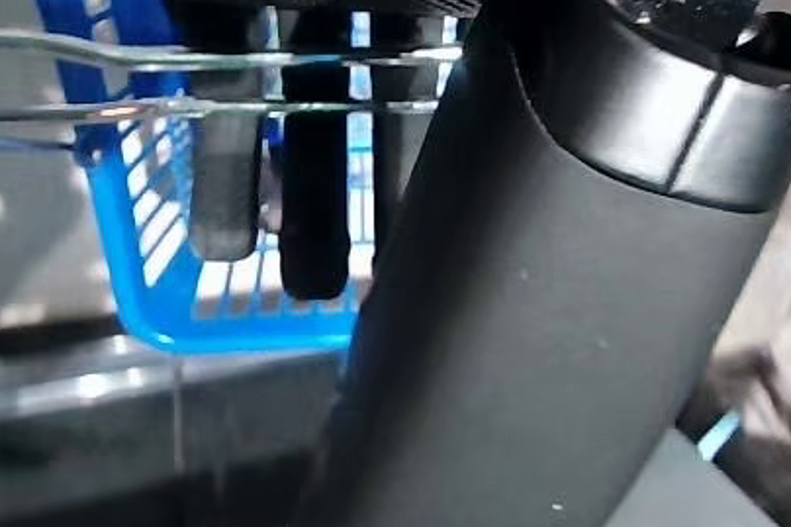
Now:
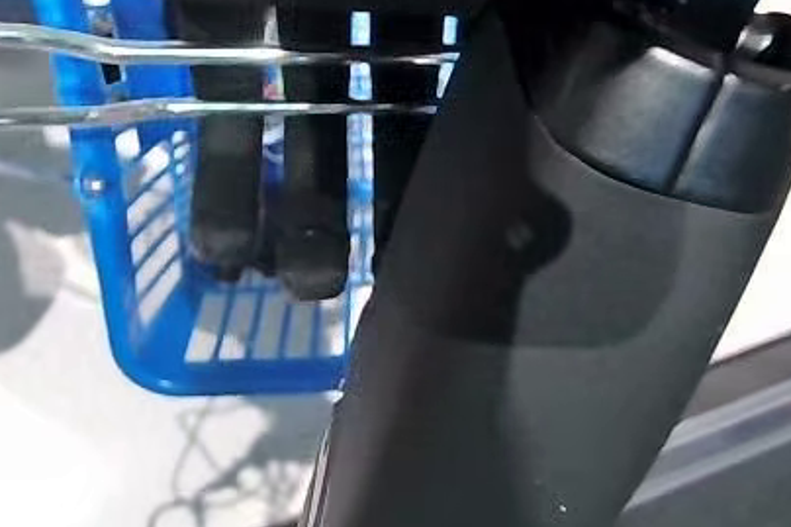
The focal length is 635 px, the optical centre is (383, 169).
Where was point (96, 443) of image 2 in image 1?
out of view
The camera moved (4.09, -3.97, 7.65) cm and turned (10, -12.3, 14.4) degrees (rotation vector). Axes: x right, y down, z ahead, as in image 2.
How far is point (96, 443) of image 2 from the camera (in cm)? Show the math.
Same point in image 1: out of view, so can't triangulate
Depth by eye: about 65.3 cm
